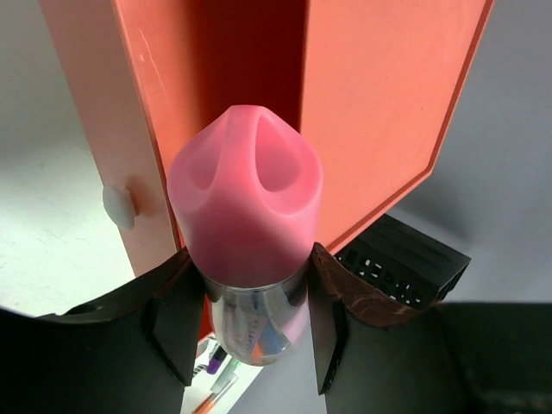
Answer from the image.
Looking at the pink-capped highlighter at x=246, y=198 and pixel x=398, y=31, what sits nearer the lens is the pink-capped highlighter at x=246, y=198.
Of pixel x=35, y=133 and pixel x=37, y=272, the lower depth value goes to pixel x=35, y=133.
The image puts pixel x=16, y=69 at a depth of 25 cm.
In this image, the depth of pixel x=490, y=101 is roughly 38 cm.
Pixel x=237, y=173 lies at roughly 9 cm from the camera.
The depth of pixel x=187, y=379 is 11 cm.
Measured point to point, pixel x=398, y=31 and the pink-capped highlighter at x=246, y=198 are 14 cm apart.
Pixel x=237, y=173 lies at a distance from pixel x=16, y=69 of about 25 cm.
